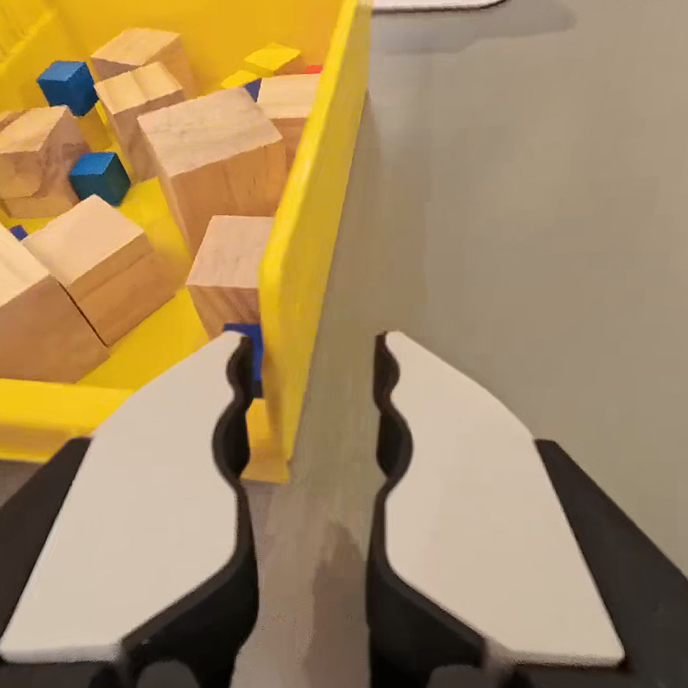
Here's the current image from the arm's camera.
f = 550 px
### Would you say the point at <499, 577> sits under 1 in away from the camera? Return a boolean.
False

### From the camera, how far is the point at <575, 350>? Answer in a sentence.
In this image, the depth of the point at <575, 350> is roughly 9 in.

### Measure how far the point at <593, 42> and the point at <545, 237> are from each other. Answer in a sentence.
The estimated distance from the point at <545, 237> to the point at <593, 42> is 7 in.

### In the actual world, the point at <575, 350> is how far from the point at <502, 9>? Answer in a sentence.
The actual distance between the point at <575, 350> and the point at <502, 9> is close to 12 in.

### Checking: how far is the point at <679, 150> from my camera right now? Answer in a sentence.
The image puts the point at <679, 150> at a depth of 12 in.

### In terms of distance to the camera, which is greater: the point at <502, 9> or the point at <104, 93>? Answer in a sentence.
For the point at <502, 9> versus the point at <104, 93>, the deeper object is the point at <502, 9>.

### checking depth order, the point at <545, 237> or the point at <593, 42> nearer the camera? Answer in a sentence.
Between the point at <545, 237> and the point at <593, 42>, the one closer to the camera is the point at <545, 237>.

